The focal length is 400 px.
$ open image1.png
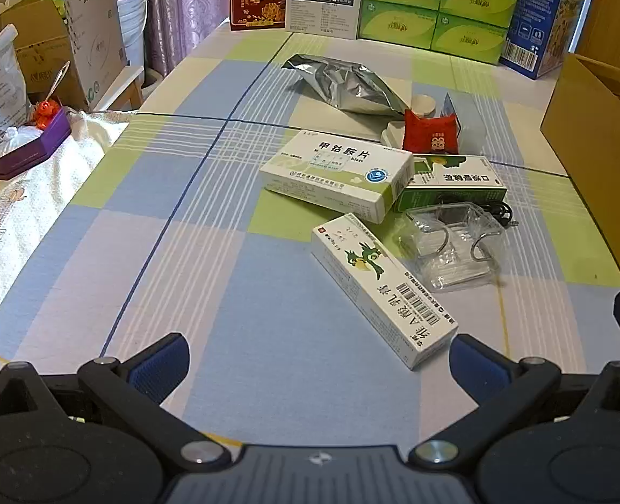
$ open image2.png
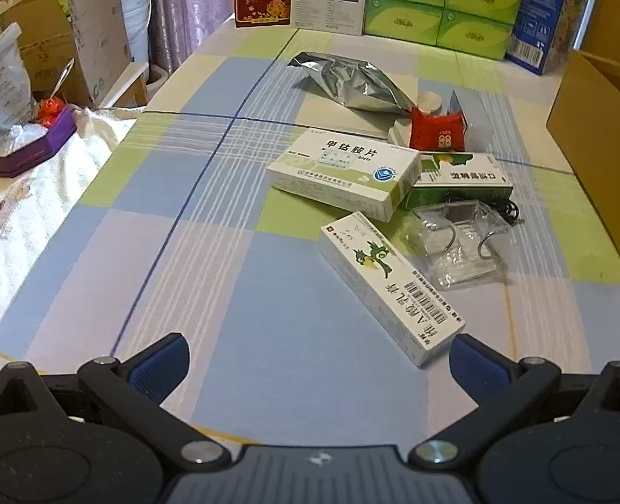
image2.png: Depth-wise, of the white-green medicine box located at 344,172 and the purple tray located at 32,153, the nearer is the white-green medicine box.
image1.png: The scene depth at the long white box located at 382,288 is 275 millimeters.
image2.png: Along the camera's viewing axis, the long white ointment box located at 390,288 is 276 millimeters out.
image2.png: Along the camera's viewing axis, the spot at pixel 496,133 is 466 millimeters out.
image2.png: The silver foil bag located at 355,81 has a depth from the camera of 446 millimeters.
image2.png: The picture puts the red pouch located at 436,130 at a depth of 371 millimeters.
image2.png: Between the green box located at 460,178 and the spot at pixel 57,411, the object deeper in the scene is the green box located at 460,178.
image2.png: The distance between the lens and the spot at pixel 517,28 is 579 millimeters.
